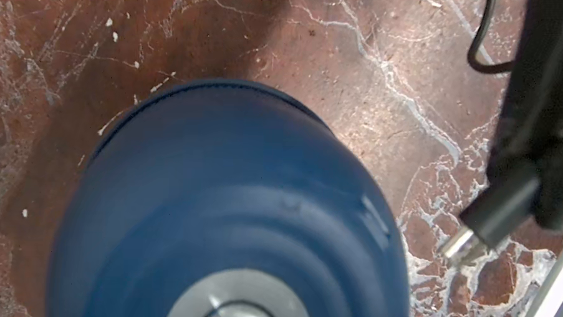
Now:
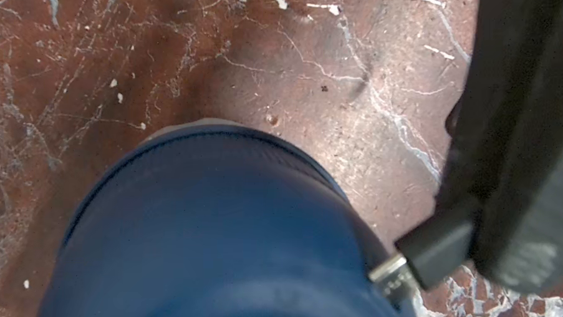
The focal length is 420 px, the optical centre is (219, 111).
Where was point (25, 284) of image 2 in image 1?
[24, 213]
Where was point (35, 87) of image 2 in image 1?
[36, 24]
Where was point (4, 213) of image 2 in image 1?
[4, 144]
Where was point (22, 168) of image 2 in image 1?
[22, 102]
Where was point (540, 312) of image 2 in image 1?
[527, 264]
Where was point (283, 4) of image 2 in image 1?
out of view
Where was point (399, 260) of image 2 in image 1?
moved
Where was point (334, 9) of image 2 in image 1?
out of view
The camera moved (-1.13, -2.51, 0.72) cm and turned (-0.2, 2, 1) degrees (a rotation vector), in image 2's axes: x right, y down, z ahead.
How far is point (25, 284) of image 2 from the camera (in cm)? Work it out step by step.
Same point in image 1: (24, 213)
Lens distortion: small, but non-square pixels can throw off triangulation
Depth by eye: about 17.9 cm
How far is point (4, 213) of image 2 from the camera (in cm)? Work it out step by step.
Same point in image 1: (4, 144)
Lens distortion: small, but non-square pixels can throw off triangulation
Depth by eye: about 17.5 cm
